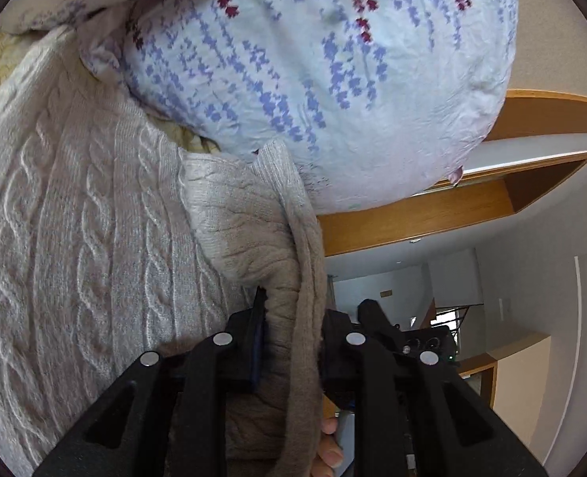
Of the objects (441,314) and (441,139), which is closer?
(441,139)

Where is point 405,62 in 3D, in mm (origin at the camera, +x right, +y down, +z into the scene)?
(83, -130, 131)

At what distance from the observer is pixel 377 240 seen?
1.557 metres

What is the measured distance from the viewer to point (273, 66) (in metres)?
0.135

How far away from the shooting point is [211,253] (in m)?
0.116

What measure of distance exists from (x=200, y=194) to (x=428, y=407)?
137 millimetres

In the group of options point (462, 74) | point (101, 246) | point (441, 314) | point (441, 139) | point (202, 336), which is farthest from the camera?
point (441, 314)

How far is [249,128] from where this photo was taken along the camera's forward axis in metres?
0.182

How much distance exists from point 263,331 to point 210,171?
0.308ft

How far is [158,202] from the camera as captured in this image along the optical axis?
0.107 m

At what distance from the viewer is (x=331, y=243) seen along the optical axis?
167.6 centimetres

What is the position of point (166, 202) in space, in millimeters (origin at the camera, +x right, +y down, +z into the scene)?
(-65, -18, 112)

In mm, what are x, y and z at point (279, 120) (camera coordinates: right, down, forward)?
(-11, -93, 176)

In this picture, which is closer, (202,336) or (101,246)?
(101,246)

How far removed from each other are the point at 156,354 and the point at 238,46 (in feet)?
0.559

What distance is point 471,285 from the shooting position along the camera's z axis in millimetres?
3151

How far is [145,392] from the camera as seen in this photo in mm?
48

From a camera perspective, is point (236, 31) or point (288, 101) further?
point (288, 101)

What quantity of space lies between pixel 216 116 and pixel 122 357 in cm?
17.1

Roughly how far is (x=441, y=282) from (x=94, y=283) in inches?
168.91

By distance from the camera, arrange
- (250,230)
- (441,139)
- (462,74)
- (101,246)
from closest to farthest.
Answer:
1. (101,246)
2. (250,230)
3. (462,74)
4. (441,139)

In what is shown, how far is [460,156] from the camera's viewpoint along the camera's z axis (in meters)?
0.274

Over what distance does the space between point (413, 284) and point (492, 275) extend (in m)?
1.606
